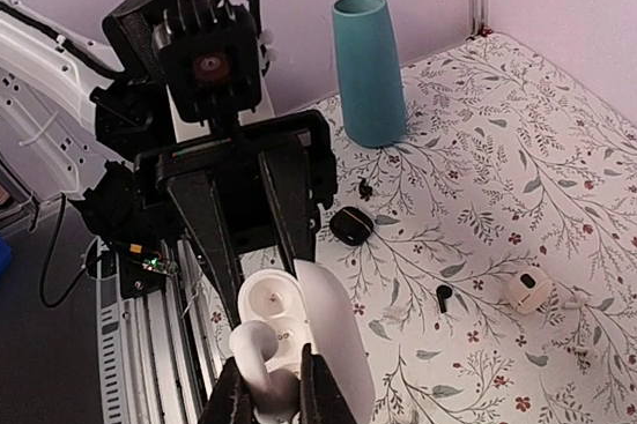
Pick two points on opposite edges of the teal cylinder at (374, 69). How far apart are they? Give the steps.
True size ≈ 8.3 cm
Opposite edges: (338, 74), (399, 66)
Apparent size = √((399 − 338)² + (74 − 66)²) = 62 px
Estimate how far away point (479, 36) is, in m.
0.738
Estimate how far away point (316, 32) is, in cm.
67.2
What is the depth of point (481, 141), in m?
0.524
